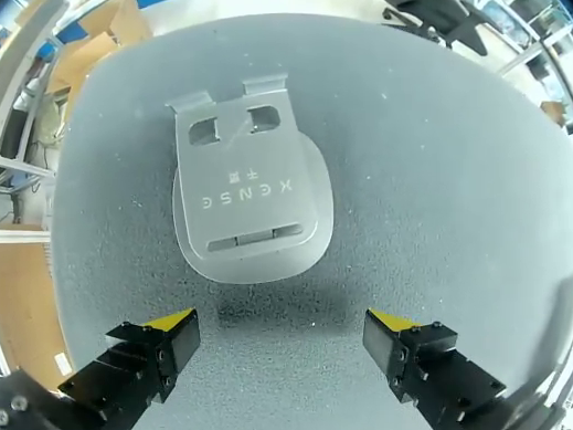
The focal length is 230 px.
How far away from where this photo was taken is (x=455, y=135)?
135mm

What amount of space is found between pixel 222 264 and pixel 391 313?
10.1 cm

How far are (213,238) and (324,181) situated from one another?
64mm

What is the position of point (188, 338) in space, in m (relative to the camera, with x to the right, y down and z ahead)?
(-0.044, 0.055, 0.087)

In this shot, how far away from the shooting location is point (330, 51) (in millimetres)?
136

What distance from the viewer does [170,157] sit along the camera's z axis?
4.77 inches

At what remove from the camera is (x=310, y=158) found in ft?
0.409

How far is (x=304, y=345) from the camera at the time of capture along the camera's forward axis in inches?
4.54

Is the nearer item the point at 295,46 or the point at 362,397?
the point at 362,397

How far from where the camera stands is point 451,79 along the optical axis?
0.464 feet

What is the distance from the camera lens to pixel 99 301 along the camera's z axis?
0.363 ft

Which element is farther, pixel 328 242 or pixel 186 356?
pixel 328 242

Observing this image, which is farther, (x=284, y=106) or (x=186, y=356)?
(x=284, y=106)

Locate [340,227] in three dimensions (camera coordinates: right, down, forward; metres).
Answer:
(0.029, 0.006, 0.123)

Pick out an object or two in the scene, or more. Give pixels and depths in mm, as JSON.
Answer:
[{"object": "metal phone stand", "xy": [248, 197], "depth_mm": 101}]

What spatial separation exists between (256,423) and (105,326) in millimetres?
123

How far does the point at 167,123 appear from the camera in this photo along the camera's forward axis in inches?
4.87

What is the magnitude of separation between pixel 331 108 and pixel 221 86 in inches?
2.77
